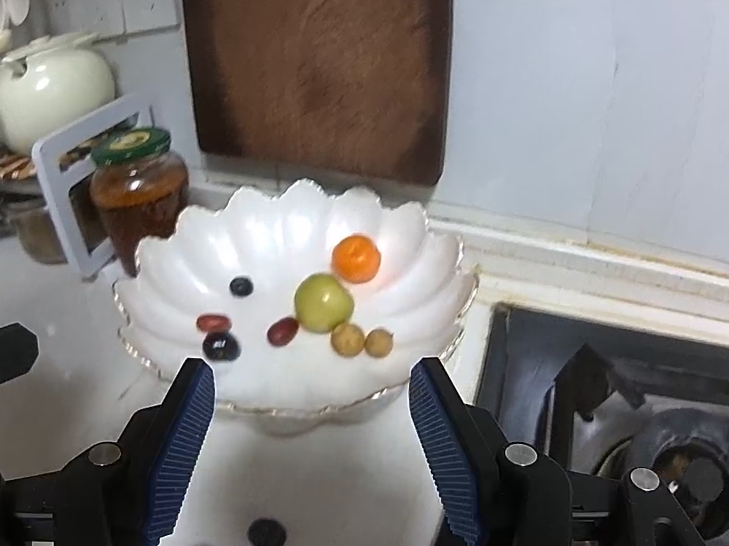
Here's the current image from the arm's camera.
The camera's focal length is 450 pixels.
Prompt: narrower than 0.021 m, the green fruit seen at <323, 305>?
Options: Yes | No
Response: No

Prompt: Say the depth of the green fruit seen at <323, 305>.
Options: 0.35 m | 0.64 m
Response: 0.35 m

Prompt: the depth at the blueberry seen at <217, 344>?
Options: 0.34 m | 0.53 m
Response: 0.34 m

